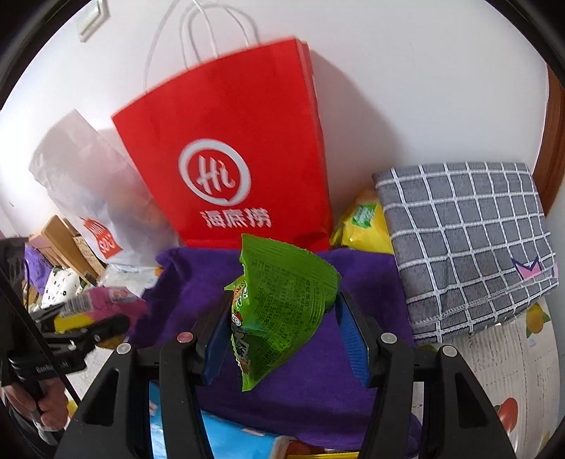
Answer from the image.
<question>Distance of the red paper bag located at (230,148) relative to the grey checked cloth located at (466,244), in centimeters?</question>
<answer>30.6 centimeters</answer>
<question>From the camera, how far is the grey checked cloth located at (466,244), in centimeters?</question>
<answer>21.3 centimeters</answer>
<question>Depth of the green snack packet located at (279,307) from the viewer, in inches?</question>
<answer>3.6 inches</answer>
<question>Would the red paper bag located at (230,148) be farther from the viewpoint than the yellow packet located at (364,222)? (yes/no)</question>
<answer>no</answer>
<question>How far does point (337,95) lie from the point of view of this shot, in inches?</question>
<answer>9.1 inches</answer>
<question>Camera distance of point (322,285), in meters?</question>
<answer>0.107 meters</answer>
